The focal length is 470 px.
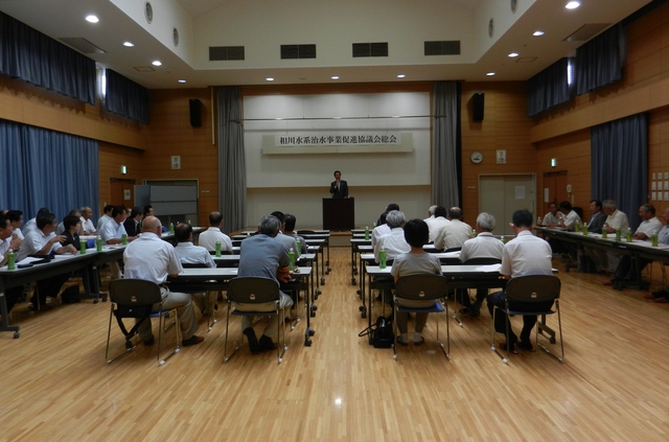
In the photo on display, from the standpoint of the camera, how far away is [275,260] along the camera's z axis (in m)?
4.51

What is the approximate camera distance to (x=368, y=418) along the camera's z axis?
325cm

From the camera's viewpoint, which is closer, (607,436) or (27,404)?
(607,436)

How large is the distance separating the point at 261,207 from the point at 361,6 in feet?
20.3

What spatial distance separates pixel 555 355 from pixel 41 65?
9.80 metres

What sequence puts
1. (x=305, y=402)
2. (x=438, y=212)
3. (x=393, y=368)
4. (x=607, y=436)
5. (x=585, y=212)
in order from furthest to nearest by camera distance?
(x=585, y=212) > (x=438, y=212) > (x=393, y=368) > (x=305, y=402) > (x=607, y=436)

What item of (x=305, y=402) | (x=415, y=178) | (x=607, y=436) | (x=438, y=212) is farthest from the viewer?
(x=415, y=178)

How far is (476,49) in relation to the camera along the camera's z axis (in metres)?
11.5

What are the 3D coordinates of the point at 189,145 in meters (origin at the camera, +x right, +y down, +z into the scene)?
(-4.31, -2.24, 13.98)

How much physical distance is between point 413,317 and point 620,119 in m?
6.74

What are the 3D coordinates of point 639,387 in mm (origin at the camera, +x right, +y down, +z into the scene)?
(2381, 1299, 3668)

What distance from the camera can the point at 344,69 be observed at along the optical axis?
12.0 meters

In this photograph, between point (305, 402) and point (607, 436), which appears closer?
point (607, 436)

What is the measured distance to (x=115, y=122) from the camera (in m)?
12.3

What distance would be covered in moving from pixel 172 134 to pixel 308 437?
41.3ft

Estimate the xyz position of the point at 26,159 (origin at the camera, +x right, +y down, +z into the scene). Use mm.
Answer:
(-5820, -1166, 8875)

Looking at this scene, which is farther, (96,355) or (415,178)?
(415,178)

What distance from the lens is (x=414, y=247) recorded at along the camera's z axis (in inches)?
172

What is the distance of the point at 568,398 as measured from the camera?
11.5ft

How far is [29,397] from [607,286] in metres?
7.65

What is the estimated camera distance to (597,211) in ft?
28.6

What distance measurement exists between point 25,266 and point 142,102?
30.4ft

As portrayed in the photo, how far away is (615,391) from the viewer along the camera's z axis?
11.8ft
